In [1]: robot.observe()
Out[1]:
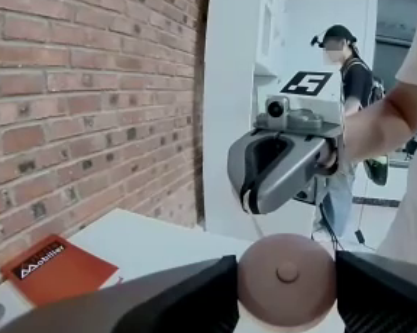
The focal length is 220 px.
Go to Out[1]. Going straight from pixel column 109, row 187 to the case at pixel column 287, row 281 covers 29.3 inches.
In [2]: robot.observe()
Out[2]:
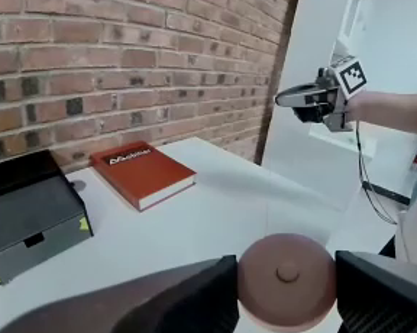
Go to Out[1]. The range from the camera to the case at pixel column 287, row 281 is 3.7 inches.
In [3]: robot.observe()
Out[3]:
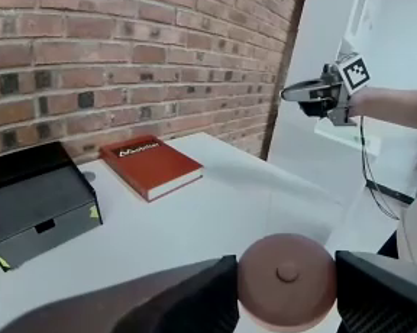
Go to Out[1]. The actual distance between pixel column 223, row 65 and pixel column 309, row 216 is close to 33.7 inches.
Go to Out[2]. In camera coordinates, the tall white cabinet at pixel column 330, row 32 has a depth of 32.1 inches.
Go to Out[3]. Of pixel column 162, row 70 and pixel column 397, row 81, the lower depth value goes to pixel column 162, row 70.
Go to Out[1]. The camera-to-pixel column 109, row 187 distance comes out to 29.3 inches.
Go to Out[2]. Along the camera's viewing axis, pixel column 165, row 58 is 25.8 inches out.
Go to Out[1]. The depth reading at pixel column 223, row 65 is 38.3 inches.
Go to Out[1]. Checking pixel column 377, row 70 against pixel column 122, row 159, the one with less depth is pixel column 122, row 159.
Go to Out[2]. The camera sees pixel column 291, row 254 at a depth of 3.9 inches.
